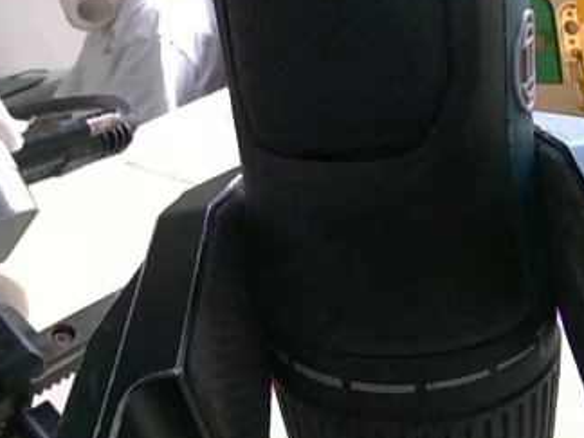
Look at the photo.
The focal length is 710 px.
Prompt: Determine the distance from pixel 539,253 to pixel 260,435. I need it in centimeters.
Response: 3.7 centimeters

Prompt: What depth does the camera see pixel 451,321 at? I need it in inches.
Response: 3.1 inches

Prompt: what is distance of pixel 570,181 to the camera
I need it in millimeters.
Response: 71 millimeters

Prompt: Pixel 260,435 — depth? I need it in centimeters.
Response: 8.2 centimeters

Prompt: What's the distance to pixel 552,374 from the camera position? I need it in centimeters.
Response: 8.5 centimeters

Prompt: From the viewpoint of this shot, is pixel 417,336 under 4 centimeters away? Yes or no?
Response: no

